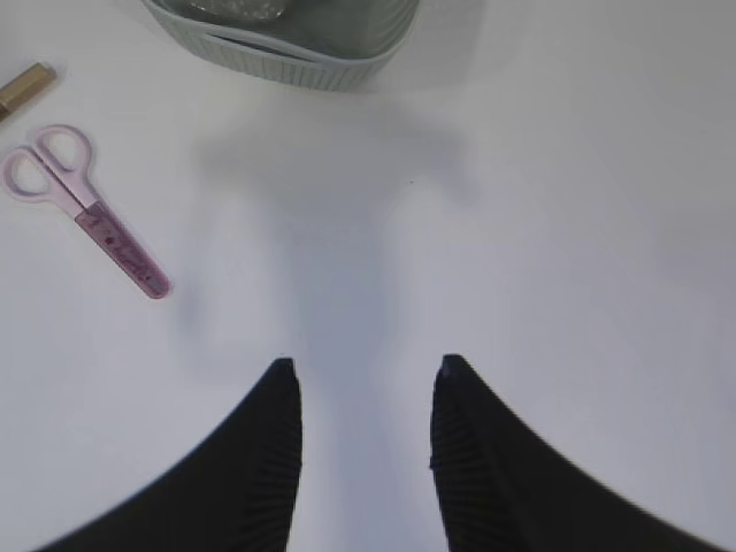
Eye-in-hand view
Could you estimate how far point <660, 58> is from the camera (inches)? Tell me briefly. Roughly 16.4 inches from the viewpoint.
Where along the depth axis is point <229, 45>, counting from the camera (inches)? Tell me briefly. Roughly 11.6 inches from the viewpoint.
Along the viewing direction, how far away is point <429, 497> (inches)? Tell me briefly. 14.8 inches.
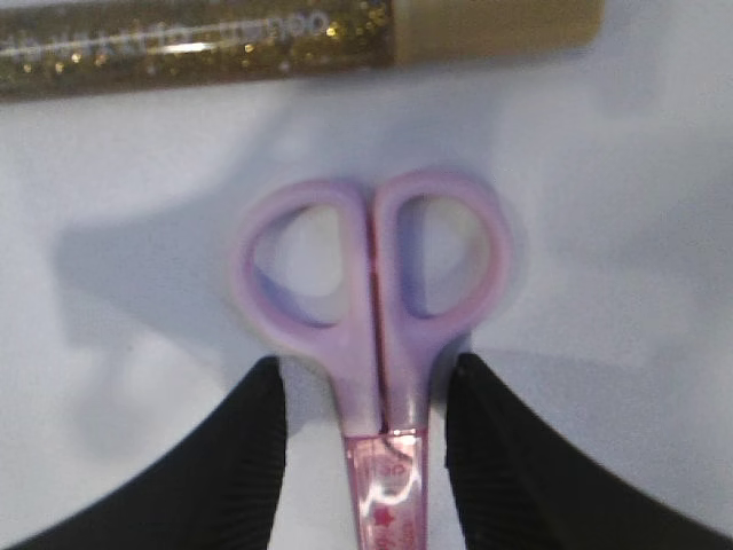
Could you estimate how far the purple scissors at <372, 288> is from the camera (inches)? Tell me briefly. Roughly 4.3 inches from the viewpoint.
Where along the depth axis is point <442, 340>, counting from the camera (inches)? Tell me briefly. Roughly 4.5 inches from the viewpoint.
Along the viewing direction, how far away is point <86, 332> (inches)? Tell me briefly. 4.4 inches.
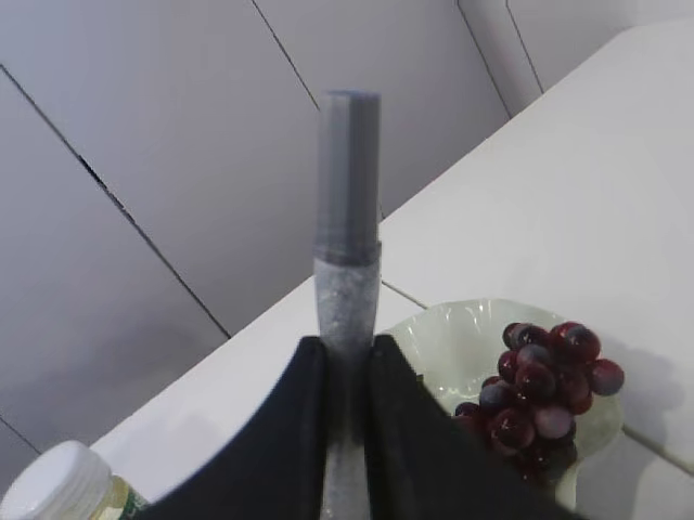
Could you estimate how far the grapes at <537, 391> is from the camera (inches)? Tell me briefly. Roughly 10.4 inches from the viewpoint.
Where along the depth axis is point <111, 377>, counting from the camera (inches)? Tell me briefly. Roughly 40.9 inches from the viewpoint.
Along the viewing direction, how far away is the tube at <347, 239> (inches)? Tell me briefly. 4.2 inches.
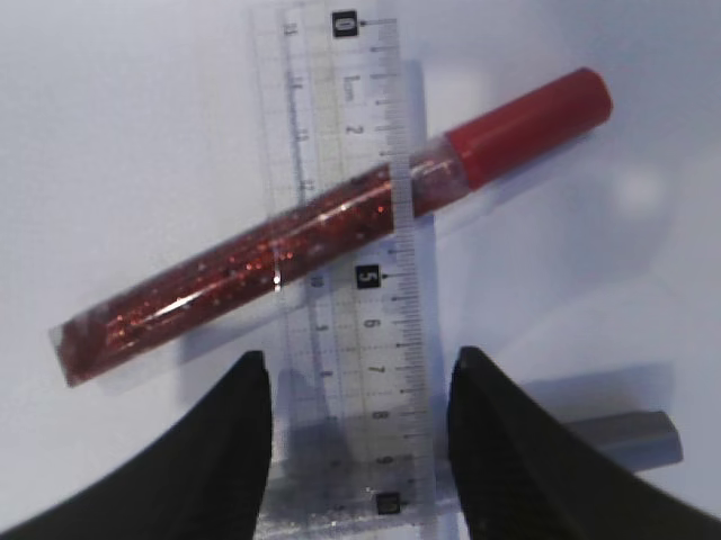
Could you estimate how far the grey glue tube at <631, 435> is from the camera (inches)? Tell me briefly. Roughly 4.9 inches from the viewpoint.
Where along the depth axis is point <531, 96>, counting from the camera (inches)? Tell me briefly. Roughly 4.7 inches from the viewpoint.
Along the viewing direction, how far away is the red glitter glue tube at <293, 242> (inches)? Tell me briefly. 4.8 inches.
